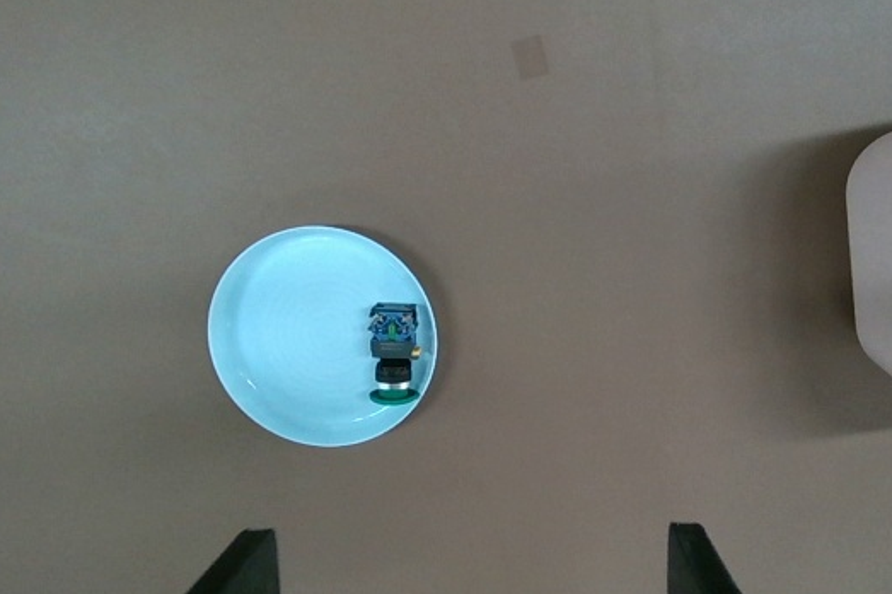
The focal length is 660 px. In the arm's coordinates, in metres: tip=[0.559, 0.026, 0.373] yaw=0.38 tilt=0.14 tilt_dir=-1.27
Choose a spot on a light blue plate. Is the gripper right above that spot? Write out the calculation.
Light blue plate: pixel (287, 330)
Going straight down, the gripper lands at: (510, 259)
Offset right in the picture ≈ -0.186 m
Offset up in the picture ≈ -0.055 m
Picture right, in the arm's axes = (cos(yaw), sin(yaw)) = (cos(0.38), sin(0.38)) = (0.929, 0.371)
Picture up, in the arm's axes = (-sin(yaw), cos(yaw)) = (-0.371, 0.929)
Move = offset right * picture right + offset up * picture up = -0.186 * (0.929, 0.371) + (-0.055) * (-0.371, 0.929) = (-0.152, -0.120) m
Goal = tip + move = (0.559, 0.026) + (-0.152, -0.120) = (0.407, -0.094) m
Distance to move = sqrt((-0.152)^2 + (-0.120)^2) = 0.194 m
Lined up (within 0.02 m)? 0.194 >= 0.02, so no
